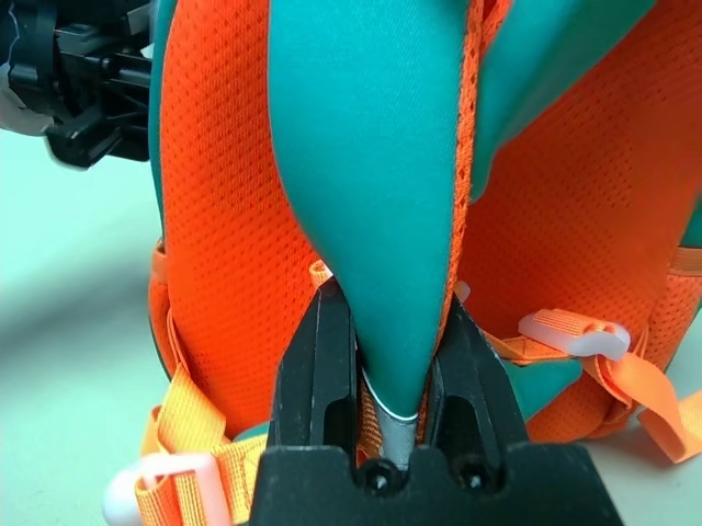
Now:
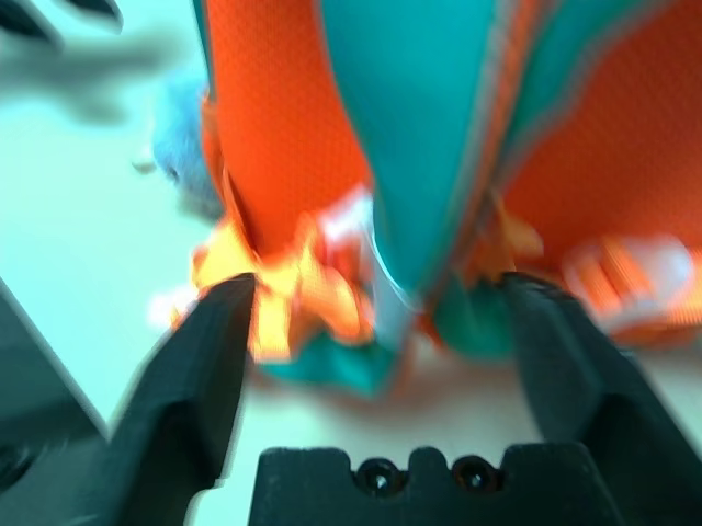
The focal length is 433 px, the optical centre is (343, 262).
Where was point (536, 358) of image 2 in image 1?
on the gripper
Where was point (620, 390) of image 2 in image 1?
on the gripper
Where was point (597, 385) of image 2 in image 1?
on the gripper
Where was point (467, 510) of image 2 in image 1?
on the gripper
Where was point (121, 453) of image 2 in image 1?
on the gripper
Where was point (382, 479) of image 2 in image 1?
on the gripper
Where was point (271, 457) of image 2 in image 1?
on the gripper
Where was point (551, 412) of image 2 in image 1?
on the gripper
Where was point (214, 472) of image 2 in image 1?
on the gripper
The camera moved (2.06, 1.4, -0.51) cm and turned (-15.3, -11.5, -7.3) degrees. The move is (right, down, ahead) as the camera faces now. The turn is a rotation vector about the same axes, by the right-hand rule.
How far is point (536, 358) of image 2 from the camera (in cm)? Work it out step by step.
Match in image 1: it moves with the camera, so can't triangulate
Estimated depth ≈ 9.9 cm
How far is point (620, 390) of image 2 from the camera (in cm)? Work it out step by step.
Match in image 1: it moves with the camera, so can't triangulate
Estimated depth ≈ 7.5 cm
